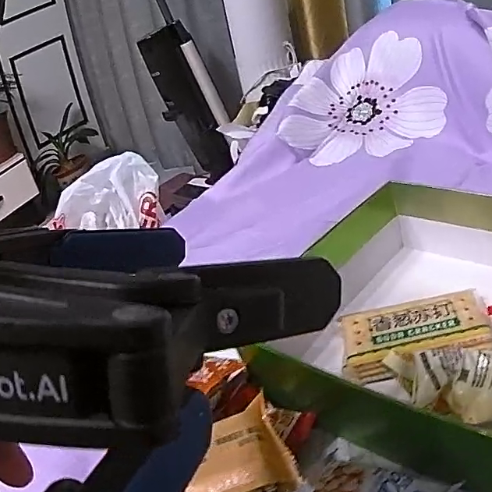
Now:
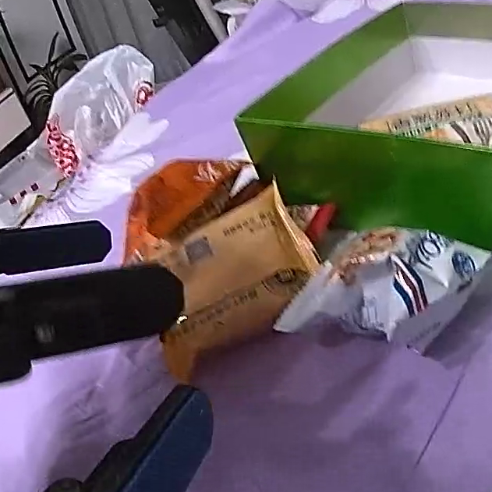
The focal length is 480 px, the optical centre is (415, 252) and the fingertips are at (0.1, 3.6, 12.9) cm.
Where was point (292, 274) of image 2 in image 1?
[276, 487]
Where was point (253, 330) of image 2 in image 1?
out of view
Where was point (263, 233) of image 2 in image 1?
[250, 447]
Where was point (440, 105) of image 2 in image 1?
[420, 304]
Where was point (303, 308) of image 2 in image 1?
out of view
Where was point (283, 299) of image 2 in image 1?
out of view
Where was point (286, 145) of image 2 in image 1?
[271, 362]
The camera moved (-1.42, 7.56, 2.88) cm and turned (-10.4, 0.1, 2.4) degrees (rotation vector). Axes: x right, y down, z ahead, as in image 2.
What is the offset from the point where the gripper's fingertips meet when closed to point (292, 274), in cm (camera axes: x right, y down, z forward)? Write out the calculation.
Same point in image 1: (276, 487)
Lens distortion: too large to triangulate
Depth by eye: about 21.7 cm
Right of the camera = (x - centre x) * depth / focal length = (292 - 415) * 21.7 / 480 = -5.6 cm
Down from the camera = (y - centre y) * depth / focal length = (274 - 252) * 21.7 / 480 = 1.0 cm
Offset = (right, down, depth) - fingertips = (-5.6, 1.0, 21.7) - (0.1, 3.6, 12.9) = (-5.7, -2.6, 8.8) cm
Between the fingers? no
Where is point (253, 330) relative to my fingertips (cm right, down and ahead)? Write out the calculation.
Same point in image 1: out of view, so can't triangulate
Depth by eye: about 21.1 cm
Right of the camera: about -7.5 cm
Down from the camera: about 3.6 cm
Offset = (right, down, depth) - fingertips = (-7.5, 3.6, 21.1) - (0.1, 3.6, 12.9) = (-7.6, 0.0, 8.2) cm
Between the fingers? no
